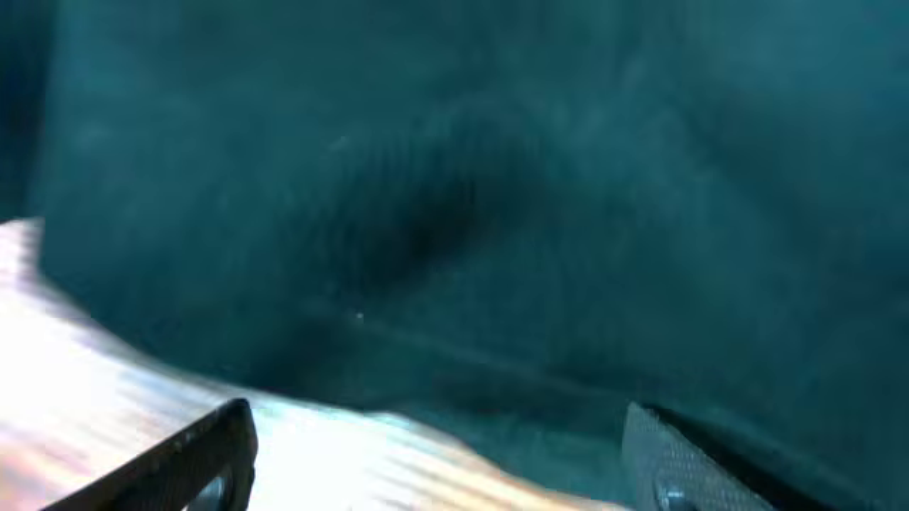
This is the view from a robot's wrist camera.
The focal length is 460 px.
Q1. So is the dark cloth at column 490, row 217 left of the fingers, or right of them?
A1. right

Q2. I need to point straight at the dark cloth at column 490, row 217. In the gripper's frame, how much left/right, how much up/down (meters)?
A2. 0.011 meters right; 0.027 meters up

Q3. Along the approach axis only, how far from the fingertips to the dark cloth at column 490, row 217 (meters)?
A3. 0.050 meters

